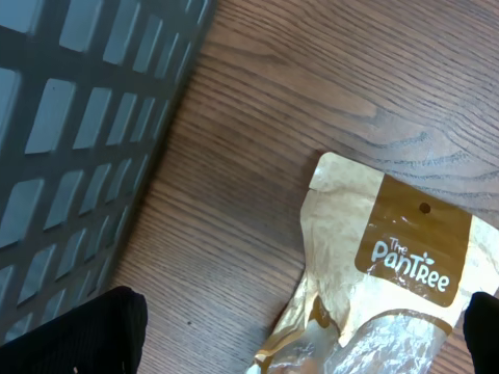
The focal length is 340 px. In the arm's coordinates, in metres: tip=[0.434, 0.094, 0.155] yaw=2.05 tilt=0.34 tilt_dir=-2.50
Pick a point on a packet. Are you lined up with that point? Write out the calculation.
Packet: at (402, 254)
Where the gripper would land: (311, 217)
Offset right in the image: about 0.058 m
Offset up in the image: about -0.020 m
Image right, in the arm's axes = (cos(yaw), sin(yaw)) = (cos(2.05), sin(2.05)) = (-0.461, 0.887)
Image up, in the arm's axes = (-sin(yaw), cos(yaw)) = (-0.887, -0.461)
Move = offset right * image right + offset up * image up = 0.058 * (-0.461, 0.887) + (-0.020) * (-0.887, -0.461) = (-0.009, 0.061) m
Target = tip + move = (0.434, 0.094) + (-0.009, 0.061) = (0.425, 0.155) m
Length of the move = sqrt((-0.009)^2 + 0.061^2) = 0.062 m
Lined up (within 0.02 m)? 0.062 >= 0.02, so no
